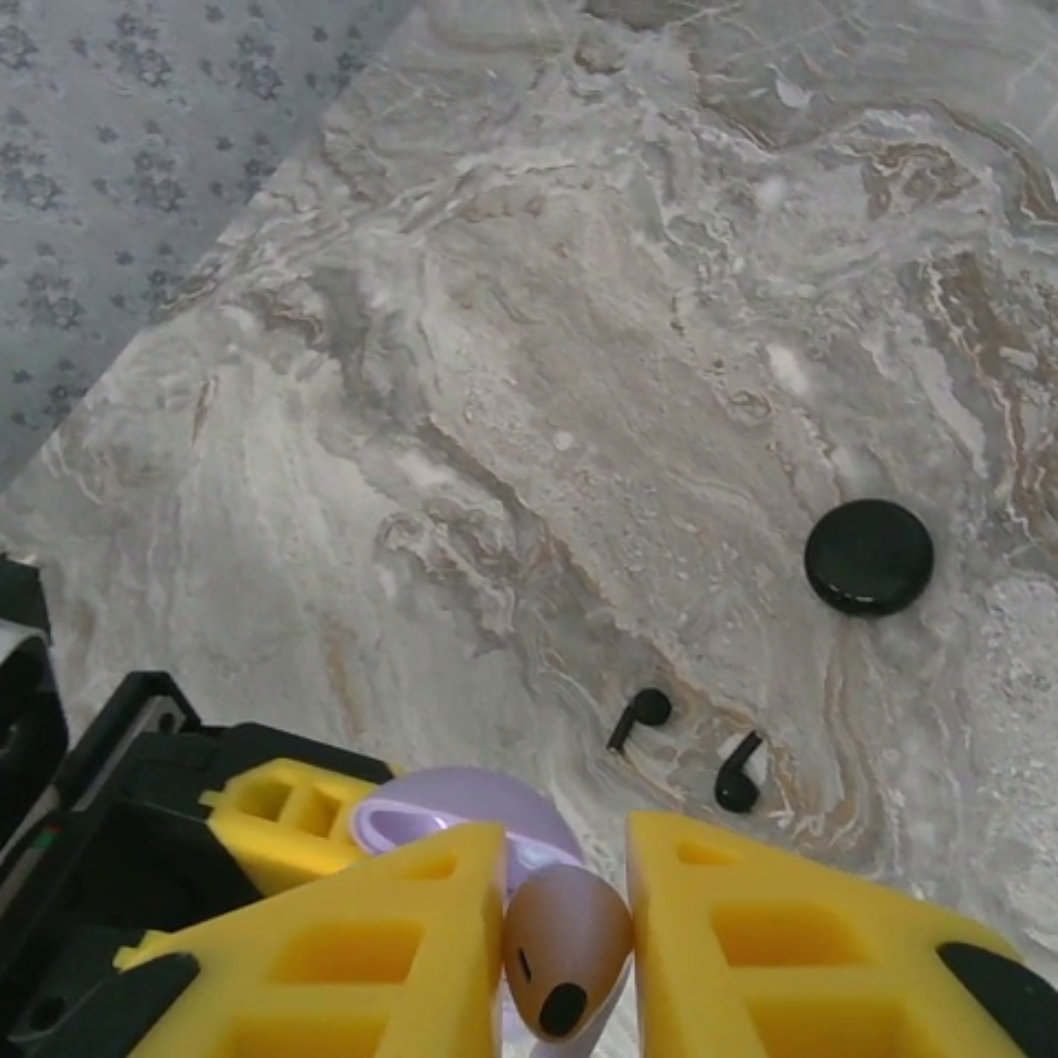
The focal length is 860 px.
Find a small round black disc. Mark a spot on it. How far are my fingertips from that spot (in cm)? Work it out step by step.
Where the fingertips would meet: pixel (565, 856), depth ≈ 9.3 cm
Small round black disc: pixel (869, 556), depth ≈ 33.7 cm
Ahead = object depth - fingertip depth = 33.7 - 9.3 = 24.4 cm
Right of the fingertips ≈ 12.2 cm
Down from the fingertips ≈ -2.5 cm
Total distance = √(ahead² + right² + down²) = √(24.4² + 12.2² + (-2.5)²) = 27.4 cm
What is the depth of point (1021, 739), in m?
0.309
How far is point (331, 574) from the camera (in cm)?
46.1
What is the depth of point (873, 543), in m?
0.339
